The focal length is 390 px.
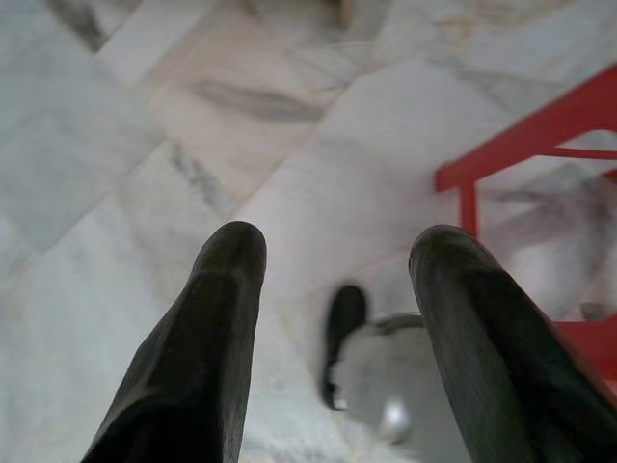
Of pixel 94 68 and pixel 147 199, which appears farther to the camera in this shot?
pixel 94 68

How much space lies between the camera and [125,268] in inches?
26.98

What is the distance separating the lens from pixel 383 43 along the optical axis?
768 mm

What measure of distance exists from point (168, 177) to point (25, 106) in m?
0.38

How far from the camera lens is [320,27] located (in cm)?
78.3

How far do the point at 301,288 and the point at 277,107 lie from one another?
0.34 meters

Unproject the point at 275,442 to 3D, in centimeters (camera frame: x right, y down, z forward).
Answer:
(-6.2, 34.4, 63.0)

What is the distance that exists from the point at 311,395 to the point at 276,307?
15.5cm

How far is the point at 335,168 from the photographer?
70.4 cm

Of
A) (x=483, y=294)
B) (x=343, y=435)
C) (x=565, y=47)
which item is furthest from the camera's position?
(x=565, y=47)

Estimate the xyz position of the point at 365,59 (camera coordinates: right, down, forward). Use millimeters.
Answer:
(101, -327, 758)

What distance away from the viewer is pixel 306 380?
0.65 m

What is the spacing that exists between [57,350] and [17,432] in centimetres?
13.8

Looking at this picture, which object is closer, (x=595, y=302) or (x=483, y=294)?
(x=483, y=294)

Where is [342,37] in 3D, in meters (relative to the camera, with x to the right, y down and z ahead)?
(0.057, -0.377, 0.773)

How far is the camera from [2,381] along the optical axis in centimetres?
65.7

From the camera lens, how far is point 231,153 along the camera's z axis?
2.347 ft

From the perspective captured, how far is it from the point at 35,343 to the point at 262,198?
1.518 ft

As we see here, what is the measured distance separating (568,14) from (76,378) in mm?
1196

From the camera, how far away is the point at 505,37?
821 mm

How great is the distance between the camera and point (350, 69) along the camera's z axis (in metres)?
0.75

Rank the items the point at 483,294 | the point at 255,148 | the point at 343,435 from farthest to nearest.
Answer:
the point at 255,148
the point at 343,435
the point at 483,294

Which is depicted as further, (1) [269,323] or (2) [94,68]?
(2) [94,68]
